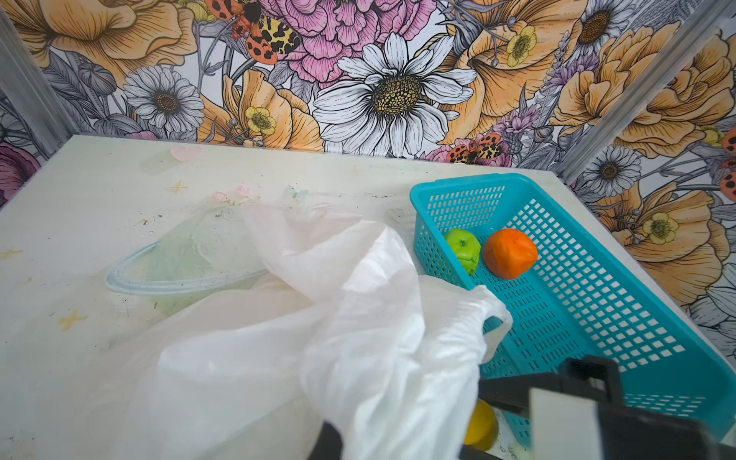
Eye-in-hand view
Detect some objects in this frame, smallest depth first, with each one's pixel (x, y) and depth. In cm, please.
green apple: [465, 245], 38.7 cm
teal plastic basket: [578, 300], 40.9 cm
orange fruit: [508, 253], 41.6 cm

